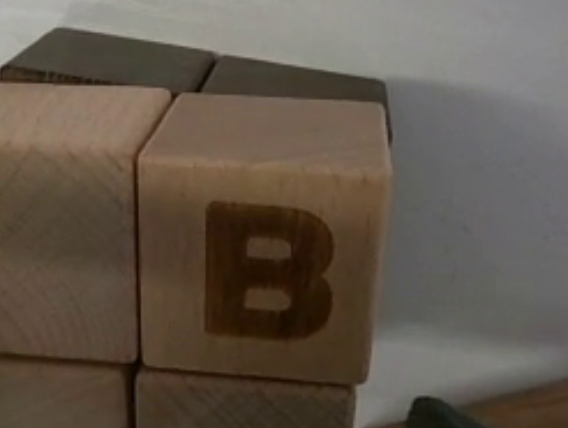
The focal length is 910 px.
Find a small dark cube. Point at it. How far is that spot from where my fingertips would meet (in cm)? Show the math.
Where the fingertips would meet: pixel (149, 418), depth ≈ 14.9 cm
Small dark cube: pixel (68, 56), depth ≈ 14.7 cm
Forward = object depth - fingertip depth = 14.7 - 14.9 = -0.2 cm
Right of the fingertips ≈ -1.3 cm
Down from the fingertips ≈ -5.9 cm
Straight-line distance = √(forward² + right² + down²) = √((-0.2)² + (-1.3)² + (-5.9)²) = 6.0 cm
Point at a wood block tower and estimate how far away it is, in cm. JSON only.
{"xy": [146, 223], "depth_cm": 11.2}
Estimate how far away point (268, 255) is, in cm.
11.2
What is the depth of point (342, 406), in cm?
12.0
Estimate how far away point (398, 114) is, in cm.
16.0
